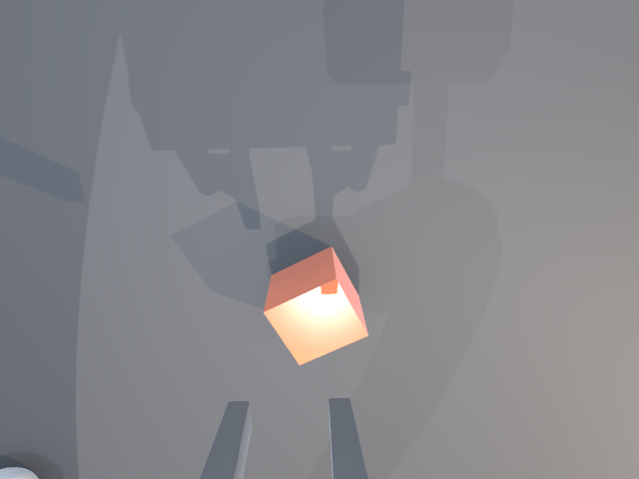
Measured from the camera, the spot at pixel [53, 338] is 207 millimeters away.
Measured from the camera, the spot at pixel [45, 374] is 217 millimeters away.
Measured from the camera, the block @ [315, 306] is 161 millimeters away.
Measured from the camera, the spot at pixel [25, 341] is 207 millimeters away.
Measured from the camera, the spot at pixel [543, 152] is 174 millimeters away.
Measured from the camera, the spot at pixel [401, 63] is 157 millimeters away.
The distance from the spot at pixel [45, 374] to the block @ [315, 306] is 180 millimeters.
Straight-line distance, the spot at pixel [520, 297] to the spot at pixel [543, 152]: 82 millimeters.
